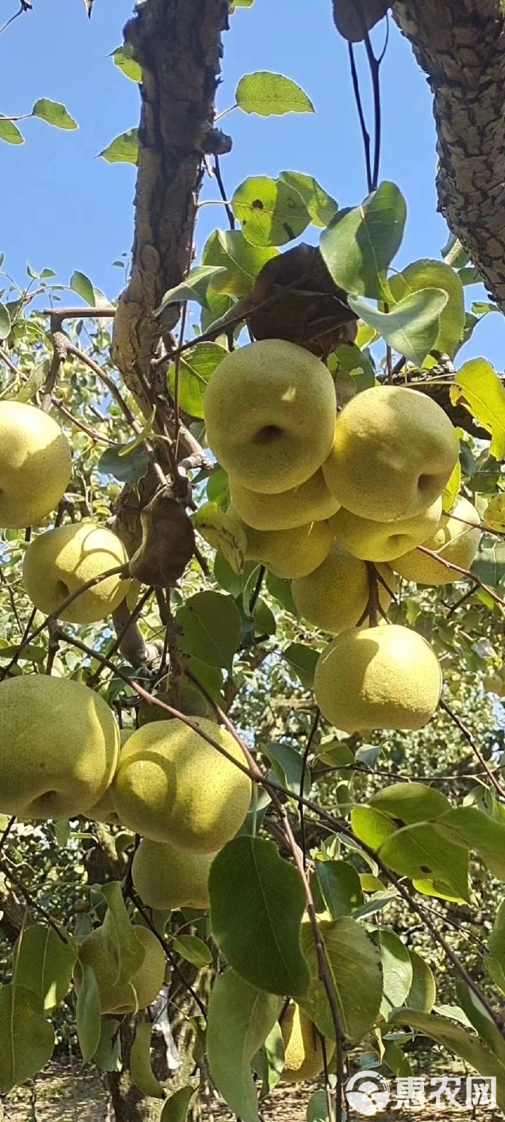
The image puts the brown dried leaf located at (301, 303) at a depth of 68.8 centimeters.
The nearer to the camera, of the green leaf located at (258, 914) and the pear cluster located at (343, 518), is the green leaf.
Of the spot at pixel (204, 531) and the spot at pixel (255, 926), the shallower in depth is the spot at pixel (255, 926).
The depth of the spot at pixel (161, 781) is 68.7 centimeters.
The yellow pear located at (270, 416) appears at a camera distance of 64.7 centimeters.
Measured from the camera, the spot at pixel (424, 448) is 67.8 centimeters away.
